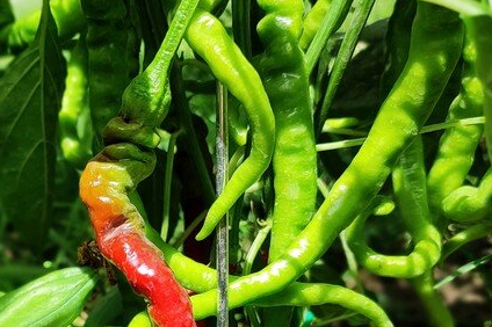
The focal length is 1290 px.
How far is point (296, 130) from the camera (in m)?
0.428
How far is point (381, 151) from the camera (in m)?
0.414
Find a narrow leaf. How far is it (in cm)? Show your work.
Location: (27, 138)
Opposite edges: (22, 235), (48, 31)
Span in pixels = sqrt((48 - 22)^2 + (235 - 31)^2) = 206 px
True span: about 8.2 cm
Distance = focal length * true span / span in pixels = 1290 * 8.2 / 206 = 51.3 cm
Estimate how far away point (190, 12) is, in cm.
40.1
